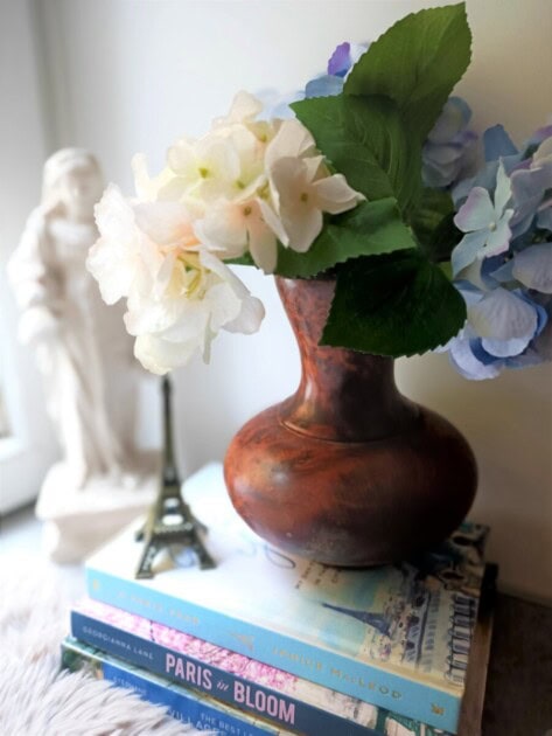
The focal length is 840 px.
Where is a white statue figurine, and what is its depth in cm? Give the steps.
Pixel: (75, 355)
Edges: (57, 152), (92, 544)
Size in pixels = √((92 − 57)² + (544 − 152)²) = 394 px
Actual size ≈ 27.7 cm
Distance = focal length × actual size ÷ size in pixels = 840 × 27.7 ÷ 394 = 59.1 cm
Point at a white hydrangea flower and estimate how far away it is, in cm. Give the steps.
Pixel: (209, 230)
Edges: (125, 321), (305, 127)
Size in pixels = √((305 − 125)² + (321 − 127)²) = 265 px
Actual size ≈ 11.6 cm
Distance = focal length × actual size ÷ size in pixels = 840 × 11.6 ÷ 265 = 36.8 cm
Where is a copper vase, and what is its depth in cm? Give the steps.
Pixel: (348, 456)
Edges: (278, 278), (406, 556)
Size in pixels = √((406 − 278)² + (556 − 278)²) = 306 px
Actual size ≈ 16.0 cm
Distance = focal length × actual size ÷ size in pixels = 840 × 16.0 ÷ 306 = 43.9 cm
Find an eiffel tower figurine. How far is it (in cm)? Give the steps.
Pixel: (170, 509)
Edges: (152, 575), (166, 376)
Size in pixels = √((166 − 152)² + (575 − 376)²) = 199 px
Actual size ≈ 12.2 cm
Distance = focal length × actual size ÷ size in pixels = 840 × 12.2 ÷ 199 = 51.5 cm
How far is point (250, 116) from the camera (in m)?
0.38
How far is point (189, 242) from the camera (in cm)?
36.9
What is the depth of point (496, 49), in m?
0.48
